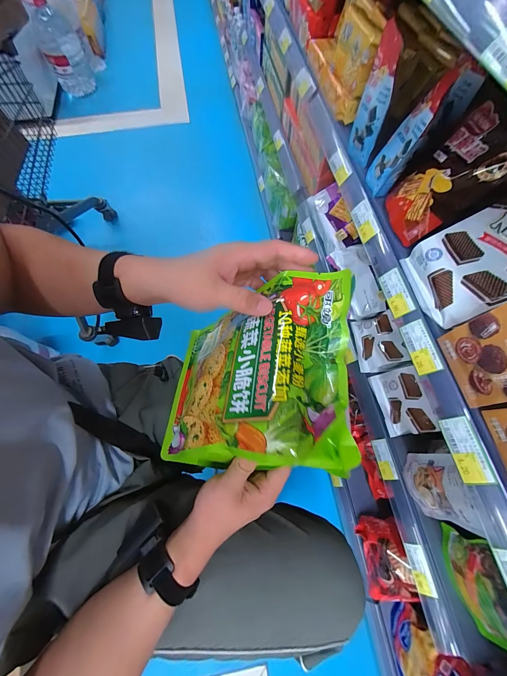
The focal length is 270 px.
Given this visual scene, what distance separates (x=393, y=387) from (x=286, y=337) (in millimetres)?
461

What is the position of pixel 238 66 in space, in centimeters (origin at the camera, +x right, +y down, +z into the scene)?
(-8.6, -152.0, 150.9)

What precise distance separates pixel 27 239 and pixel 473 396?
23.96 inches

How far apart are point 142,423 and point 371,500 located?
0.70m

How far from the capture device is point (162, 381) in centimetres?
45.4

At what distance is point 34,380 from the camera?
0.30m

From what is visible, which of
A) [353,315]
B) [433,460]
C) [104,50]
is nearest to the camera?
[433,460]

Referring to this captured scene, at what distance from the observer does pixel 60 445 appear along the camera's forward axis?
0.33m

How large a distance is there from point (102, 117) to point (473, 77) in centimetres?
196.6

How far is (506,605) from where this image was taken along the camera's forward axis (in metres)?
0.41

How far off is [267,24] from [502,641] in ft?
5.82

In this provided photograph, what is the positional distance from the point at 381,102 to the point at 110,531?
784 millimetres

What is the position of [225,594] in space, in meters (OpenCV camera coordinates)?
(-0.036, 0.331, 0.348)

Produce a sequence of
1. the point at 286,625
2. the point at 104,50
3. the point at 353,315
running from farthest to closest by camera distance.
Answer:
the point at 104,50, the point at 353,315, the point at 286,625

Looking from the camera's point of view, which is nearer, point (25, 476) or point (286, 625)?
point (25, 476)

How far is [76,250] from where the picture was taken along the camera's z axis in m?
0.33

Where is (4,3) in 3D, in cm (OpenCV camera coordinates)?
(-51.2, -68.8, 55.4)

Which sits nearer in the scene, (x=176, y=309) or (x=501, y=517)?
(x=501, y=517)

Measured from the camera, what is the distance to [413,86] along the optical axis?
55.2cm

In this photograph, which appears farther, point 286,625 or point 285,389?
point 286,625

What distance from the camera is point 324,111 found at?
0.67 m

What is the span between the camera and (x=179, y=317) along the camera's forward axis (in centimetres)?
107.0

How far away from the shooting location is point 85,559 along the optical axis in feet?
1.11
